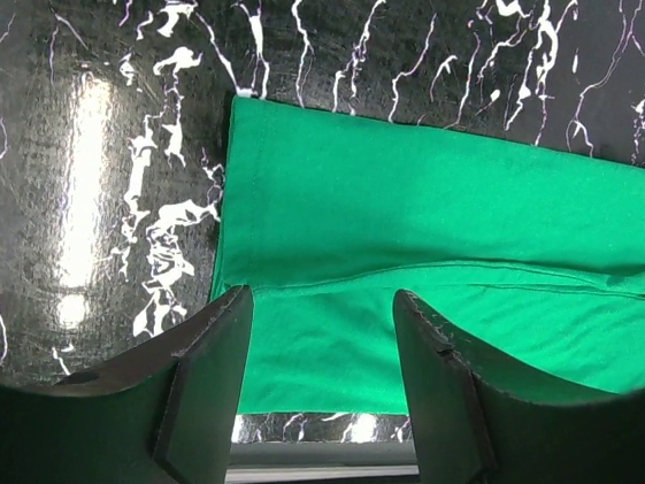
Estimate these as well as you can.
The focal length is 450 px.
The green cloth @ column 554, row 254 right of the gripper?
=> Yes
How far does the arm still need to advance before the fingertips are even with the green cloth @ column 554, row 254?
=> 11.9 centimetres
